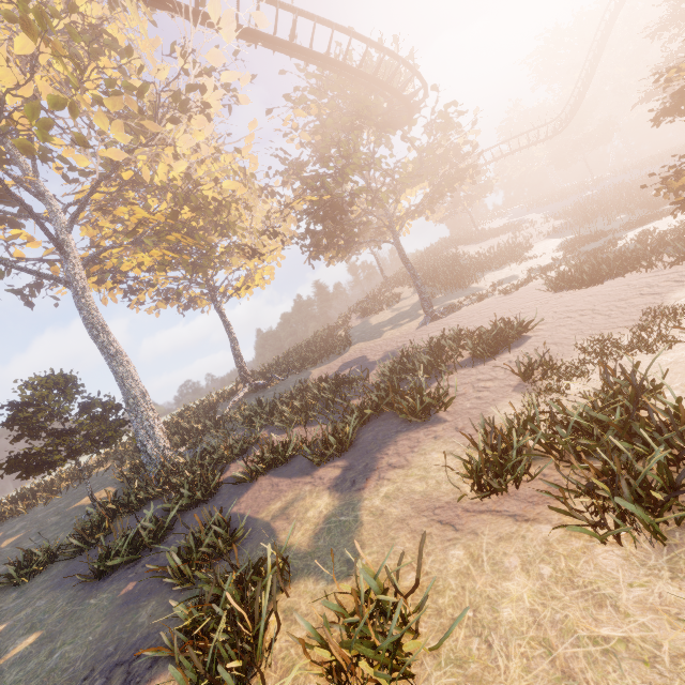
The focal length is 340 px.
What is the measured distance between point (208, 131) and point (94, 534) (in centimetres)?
2100

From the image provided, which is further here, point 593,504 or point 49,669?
point 49,669

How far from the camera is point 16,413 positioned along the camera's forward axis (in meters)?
14.3

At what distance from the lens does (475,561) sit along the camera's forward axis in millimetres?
5391

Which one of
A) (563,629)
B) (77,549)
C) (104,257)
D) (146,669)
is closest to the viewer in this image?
(563,629)

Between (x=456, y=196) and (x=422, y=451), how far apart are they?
40595 millimetres

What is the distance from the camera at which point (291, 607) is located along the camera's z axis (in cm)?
591

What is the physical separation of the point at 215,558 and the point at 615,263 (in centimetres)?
2196

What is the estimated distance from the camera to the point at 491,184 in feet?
137

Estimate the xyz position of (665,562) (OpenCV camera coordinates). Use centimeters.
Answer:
(390, 266, 414)

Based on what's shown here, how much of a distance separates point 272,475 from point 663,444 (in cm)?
1015

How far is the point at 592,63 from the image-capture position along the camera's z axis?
34.7 metres

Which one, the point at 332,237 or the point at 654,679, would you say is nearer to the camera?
the point at 654,679

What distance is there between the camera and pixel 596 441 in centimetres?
664

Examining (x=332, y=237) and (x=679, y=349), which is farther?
(x=332, y=237)

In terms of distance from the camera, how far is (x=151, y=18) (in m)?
13.0

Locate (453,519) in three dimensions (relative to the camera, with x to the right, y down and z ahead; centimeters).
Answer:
(210, 336, 650)

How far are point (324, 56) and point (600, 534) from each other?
22.1 metres

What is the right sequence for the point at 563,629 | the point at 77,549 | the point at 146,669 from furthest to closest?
the point at 77,549, the point at 146,669, the point at 563,629

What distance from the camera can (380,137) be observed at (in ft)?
79.3

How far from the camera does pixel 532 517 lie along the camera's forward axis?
19.0 ft

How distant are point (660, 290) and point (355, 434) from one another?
13354mm

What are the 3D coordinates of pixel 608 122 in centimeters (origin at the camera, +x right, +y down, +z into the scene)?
(3803, -3145, 4897)
